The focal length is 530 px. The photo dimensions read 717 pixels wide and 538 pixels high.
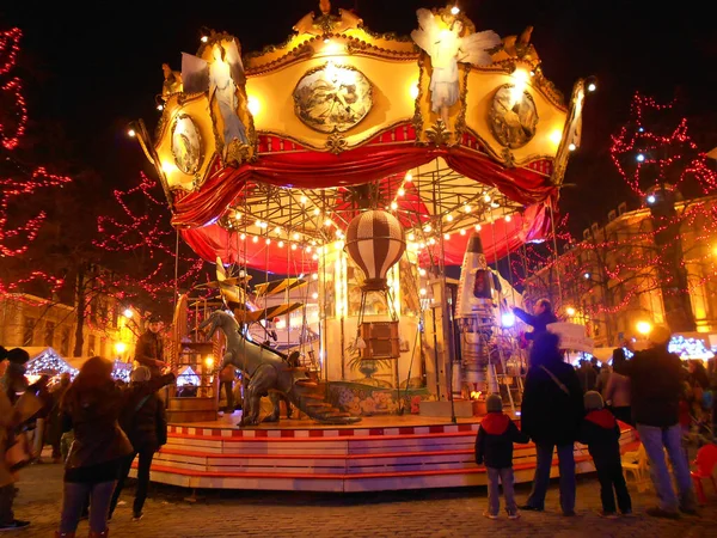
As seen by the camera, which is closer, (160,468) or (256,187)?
(160,468)

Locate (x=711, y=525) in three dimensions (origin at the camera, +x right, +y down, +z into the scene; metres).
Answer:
(3.15, 2.29, 4.72)

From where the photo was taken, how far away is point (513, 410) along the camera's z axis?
30.0 ft

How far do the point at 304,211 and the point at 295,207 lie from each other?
650mm

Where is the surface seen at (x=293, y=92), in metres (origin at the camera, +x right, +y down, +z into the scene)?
(-0.99, -2.68, 8.02)

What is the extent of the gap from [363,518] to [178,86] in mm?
7650

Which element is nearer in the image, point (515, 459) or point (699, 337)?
point (515, 459)

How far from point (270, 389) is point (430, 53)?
18.7ft

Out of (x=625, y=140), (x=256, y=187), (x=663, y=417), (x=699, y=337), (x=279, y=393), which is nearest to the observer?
(x=663, y=417)

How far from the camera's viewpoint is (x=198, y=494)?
6.99m

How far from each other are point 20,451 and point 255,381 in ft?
12.9

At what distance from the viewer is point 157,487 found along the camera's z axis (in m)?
7.46

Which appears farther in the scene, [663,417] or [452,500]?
[452,500]

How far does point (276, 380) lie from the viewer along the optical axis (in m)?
8.38

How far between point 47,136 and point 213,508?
76.2 feet

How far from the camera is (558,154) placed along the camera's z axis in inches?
368

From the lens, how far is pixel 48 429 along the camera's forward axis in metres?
11.2

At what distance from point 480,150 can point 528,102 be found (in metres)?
1.27

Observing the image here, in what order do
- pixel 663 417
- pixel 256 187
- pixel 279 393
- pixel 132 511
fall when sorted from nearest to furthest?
pixel 663 417 → pixel 132 511 → pixel 279 393 → pixel 256 187

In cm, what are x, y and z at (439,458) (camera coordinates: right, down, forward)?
(101, 237, 662)

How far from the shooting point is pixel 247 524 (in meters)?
5.38

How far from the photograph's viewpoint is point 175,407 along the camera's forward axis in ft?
29.3

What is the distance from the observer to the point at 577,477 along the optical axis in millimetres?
7332
